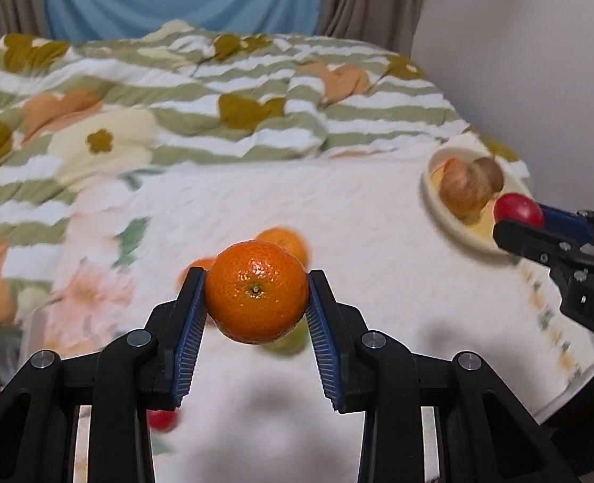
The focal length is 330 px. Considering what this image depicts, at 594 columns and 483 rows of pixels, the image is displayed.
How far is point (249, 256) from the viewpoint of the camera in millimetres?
106

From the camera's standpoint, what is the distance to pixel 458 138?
0.52 meters

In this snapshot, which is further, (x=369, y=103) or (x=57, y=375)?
(x=369, y=103)

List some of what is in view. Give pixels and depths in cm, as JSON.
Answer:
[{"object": "mandarin", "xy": [256, 293], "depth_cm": 10.2}]

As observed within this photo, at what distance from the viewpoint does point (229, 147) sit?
27.86 inches

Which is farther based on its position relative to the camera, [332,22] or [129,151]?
[332,22]

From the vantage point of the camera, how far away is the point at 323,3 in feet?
3.94

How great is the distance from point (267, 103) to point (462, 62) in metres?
0.82

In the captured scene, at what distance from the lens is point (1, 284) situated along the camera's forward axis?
43.3 cm

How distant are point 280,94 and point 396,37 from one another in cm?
90.8

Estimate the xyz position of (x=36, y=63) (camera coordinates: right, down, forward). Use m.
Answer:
(-0.780, -0.512, 0.643)

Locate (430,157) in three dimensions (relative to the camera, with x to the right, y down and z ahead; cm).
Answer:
(19.3, -11.2, 42.8)

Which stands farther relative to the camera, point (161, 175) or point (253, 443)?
point (161, 175)

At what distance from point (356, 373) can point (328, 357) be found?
11mm

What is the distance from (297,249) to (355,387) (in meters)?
0.23

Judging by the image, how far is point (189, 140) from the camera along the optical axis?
0.70 meters

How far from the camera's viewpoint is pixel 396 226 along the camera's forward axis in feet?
1.29

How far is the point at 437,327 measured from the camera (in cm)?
31.8
